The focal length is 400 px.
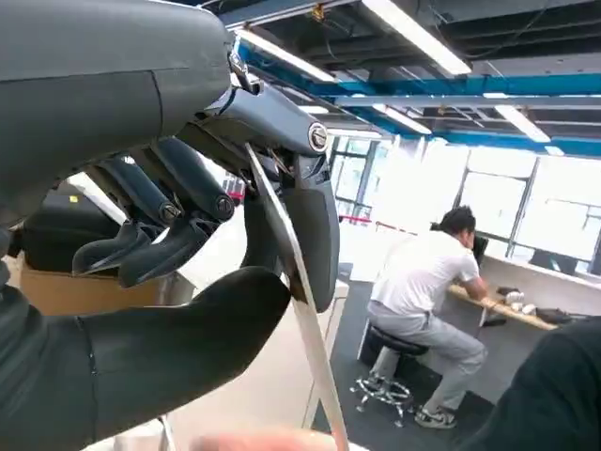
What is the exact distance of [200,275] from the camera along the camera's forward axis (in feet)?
1.32

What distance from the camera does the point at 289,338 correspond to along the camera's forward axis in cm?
47.3

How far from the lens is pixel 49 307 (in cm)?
67.8

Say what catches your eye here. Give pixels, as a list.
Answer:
- card (294, 283)

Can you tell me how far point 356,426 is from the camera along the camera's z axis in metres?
1.96
